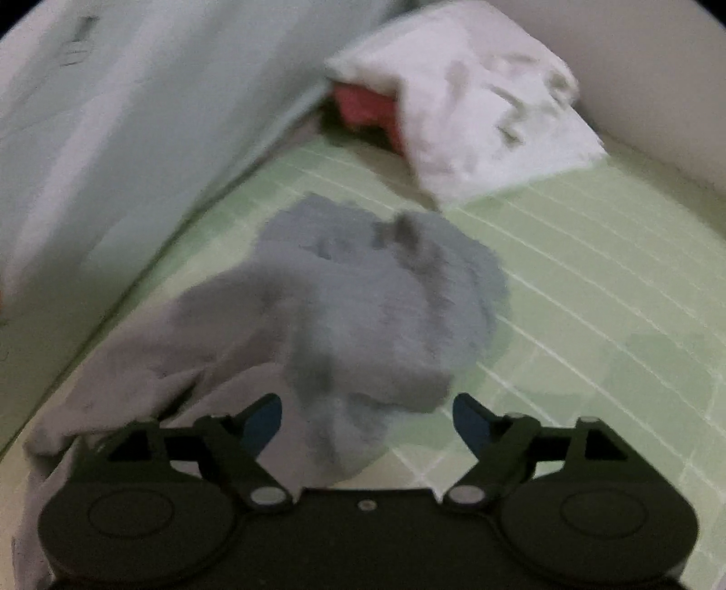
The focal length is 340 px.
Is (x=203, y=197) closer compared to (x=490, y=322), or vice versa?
(x=490, y=322)

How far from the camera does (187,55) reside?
22.9 cm

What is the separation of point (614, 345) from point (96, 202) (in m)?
0.49

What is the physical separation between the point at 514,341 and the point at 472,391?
0.152ft

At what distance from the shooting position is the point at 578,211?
0.27 metres

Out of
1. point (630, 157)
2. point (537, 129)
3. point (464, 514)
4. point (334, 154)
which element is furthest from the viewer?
point (334, 154)

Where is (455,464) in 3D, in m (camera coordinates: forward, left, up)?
(0.182, -0.050, -0.086)

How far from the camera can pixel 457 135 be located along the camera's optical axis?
9.72 inches

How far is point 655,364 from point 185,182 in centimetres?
49.2

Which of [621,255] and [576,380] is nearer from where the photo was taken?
[576,380]

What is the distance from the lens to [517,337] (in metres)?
0.22

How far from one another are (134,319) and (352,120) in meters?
0.36

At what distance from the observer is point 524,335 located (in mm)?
215

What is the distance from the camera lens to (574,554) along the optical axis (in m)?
0.04

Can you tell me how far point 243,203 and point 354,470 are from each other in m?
0.37

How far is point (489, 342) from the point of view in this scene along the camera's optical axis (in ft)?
0.72

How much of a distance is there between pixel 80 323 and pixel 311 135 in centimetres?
43.9

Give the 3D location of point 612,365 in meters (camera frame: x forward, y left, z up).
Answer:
(0.183, -0.161, -0.032)

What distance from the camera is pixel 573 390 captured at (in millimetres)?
183

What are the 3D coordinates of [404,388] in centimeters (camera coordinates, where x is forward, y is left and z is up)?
(19.3, -1.9, -4.1)

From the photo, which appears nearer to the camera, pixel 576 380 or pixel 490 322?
pixel 576 380

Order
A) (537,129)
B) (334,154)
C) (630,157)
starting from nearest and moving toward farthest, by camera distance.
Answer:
(537,129), (630,157), (334,154)

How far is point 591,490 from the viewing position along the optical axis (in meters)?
0.05
